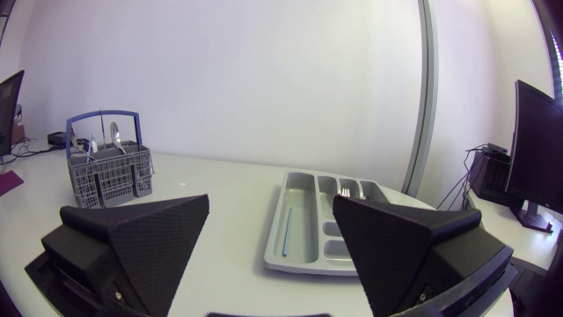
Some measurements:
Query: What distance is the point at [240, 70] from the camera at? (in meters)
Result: It's roughly 0.746m from the lens.
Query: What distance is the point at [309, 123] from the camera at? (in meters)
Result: It's roughly 0.794m from the lens.
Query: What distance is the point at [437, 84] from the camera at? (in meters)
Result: It's roughly 0.500m from the lens.
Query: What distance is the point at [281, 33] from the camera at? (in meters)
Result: It's roughly 0.714m from the lens.
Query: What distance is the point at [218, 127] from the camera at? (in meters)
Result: It's roughly 0.790m from the lens.
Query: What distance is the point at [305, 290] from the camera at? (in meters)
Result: It's roughly 0.237m from the lens.
